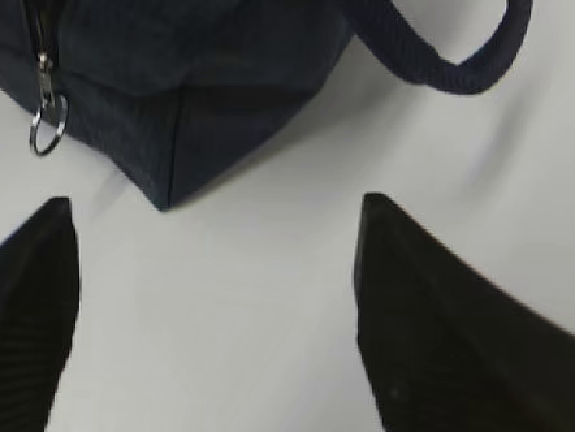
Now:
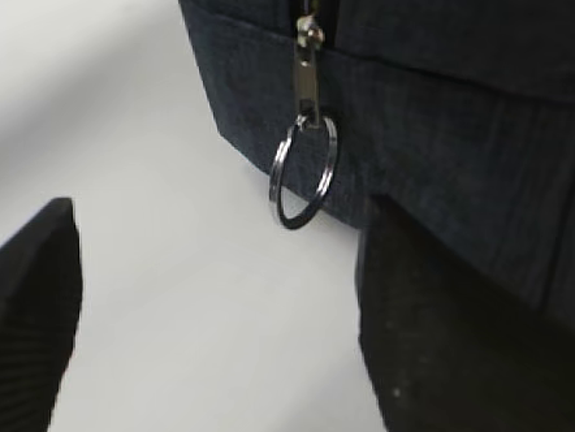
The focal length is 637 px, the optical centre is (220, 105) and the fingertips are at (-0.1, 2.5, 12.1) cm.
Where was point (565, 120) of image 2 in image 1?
[171, 102]
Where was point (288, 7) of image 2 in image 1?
[31, 45]
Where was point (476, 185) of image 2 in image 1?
[133, 129]
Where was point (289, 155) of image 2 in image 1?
[39, 121]
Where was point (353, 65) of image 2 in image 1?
[69, 75]
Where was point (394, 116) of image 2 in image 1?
[93, 99]
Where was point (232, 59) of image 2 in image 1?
[0, 61]
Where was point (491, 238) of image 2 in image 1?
[143, 151]
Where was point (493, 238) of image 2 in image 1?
[144, 151]
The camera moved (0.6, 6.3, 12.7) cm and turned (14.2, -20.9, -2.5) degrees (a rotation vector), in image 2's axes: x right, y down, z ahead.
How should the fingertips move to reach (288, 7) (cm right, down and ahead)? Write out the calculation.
Same point in image 1: (31, 45)
Lens distortion: small
Without the rotation = (31, 45) rotated by (-14.2, 20.9, 2.5) degrees = (269, 202)
Shift in y = 202 - 7 = 195 px
Pixels from centre = 202 - 105 = 97 px
Depth = (focal length * move down - pixels from centre * move ahead) / shift = (637 * 6.3 - 97 * 12.7) / 195 = (4013.1 - 1231.9) / 195 = 2781.2 / 195 = 14.3 cm
Right of the camera = (x - centre x) * depth / focal length = (288 - 220) * 14.3 / 637 = 1.5 cm
Down from the camera = (y - centre y) * depth / focal length = (7 - 105) * 14.3 / 637 = -2.2 cm
Offset = (right, down, depth) - fingertips = (1.5, -2.2, 14.3) - (-0.1, 2.5, 12.1) = (1.6, -4.7, 2.2) cm
Between the fingers? no
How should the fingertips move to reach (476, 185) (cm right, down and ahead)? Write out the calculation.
Same point in image 1: (133, 129)
Lens distortion: small
Without the rotation = (133, 129) rotated by (-14.2, 20.9, 2.5) degrees = (366, 297)
Shift in y = 297 - 185 = 112 px
Pixels from centre = 297 - 105 = 192 px
Depth = (focal length * move down - pixels from centre * move ahead) / shift = (637 * 6.3 - 192 * 12.7) / 112 = (4013.1 - 2438.4) / 112 = 1574.7 / 112 = 14.1 cm
Right of the camera = (x - centre x) * depth / focal length = (476 - 220) * 14.1 / 637 = 5.7 cm
Down from the camera = (y - centre y) * depth / focal length = (185 - 105) * 14.1 / 637 = 1.8 cm
Offset = (right, down, depth) - fingertips = (5.7, 1.8, 14.1) - (-0.1, 2.5, 12.1) = (5.8, -0.7, 2.0) cm
Between the fingers? no
